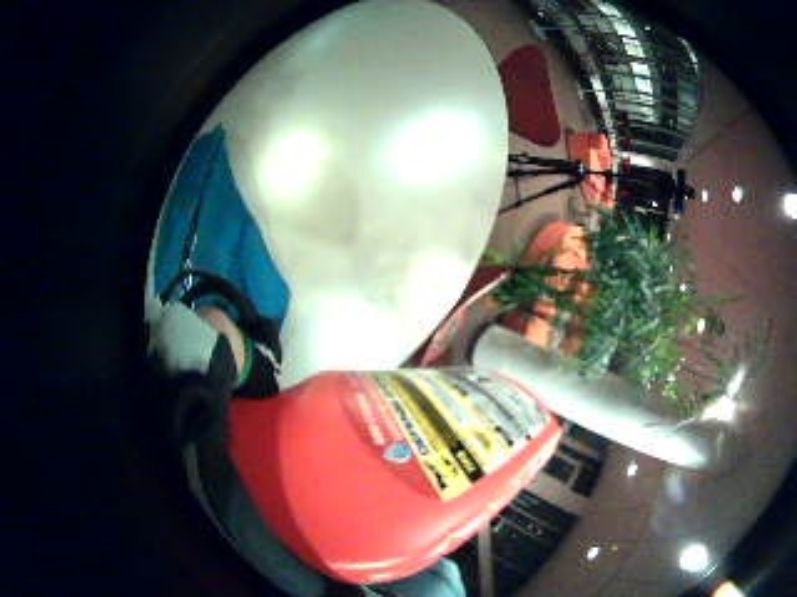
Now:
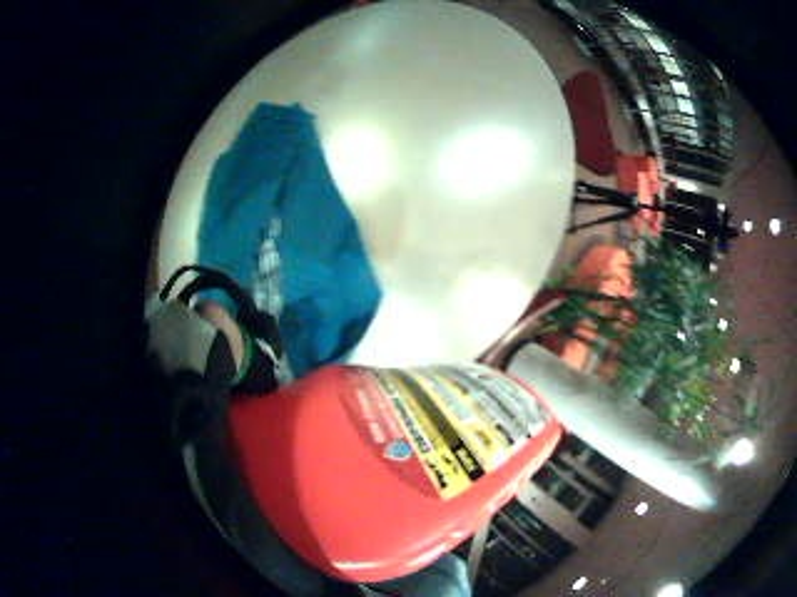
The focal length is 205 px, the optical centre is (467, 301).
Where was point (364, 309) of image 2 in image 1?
[274, 310]
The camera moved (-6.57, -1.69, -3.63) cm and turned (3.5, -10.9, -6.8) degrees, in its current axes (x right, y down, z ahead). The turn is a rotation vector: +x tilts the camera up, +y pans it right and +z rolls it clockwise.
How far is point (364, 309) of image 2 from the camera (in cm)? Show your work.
In image 1: (274, 310)
Lens distortion: too large to triangulate
Estimated depth ≈ 24.2 cm
